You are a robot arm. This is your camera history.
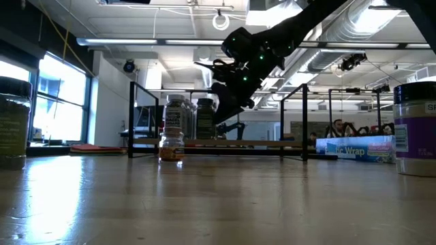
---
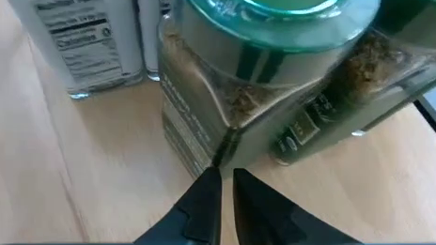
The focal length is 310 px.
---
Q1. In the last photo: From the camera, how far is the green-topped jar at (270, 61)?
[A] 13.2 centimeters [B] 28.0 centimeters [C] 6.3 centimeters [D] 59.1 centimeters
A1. C

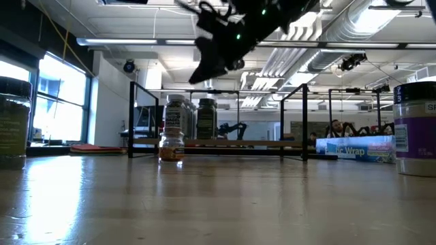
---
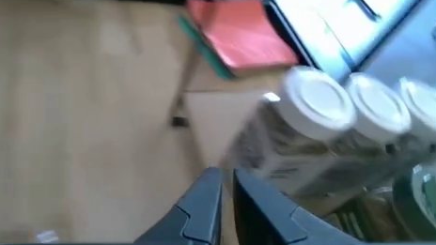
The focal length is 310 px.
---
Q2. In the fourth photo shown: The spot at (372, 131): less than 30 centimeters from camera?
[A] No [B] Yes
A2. B

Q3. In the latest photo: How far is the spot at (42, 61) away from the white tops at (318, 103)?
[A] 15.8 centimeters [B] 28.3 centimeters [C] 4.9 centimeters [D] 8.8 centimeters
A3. B

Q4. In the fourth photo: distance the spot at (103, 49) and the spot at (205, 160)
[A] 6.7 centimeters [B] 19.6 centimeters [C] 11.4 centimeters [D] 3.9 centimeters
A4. B

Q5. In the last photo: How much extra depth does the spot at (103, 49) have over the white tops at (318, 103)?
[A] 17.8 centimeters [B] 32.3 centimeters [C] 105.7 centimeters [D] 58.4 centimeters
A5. A

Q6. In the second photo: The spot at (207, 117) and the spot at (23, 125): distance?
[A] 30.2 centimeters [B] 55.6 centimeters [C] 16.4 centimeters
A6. C

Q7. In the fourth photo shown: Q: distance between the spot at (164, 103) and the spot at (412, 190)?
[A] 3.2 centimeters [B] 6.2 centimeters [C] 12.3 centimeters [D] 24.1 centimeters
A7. D

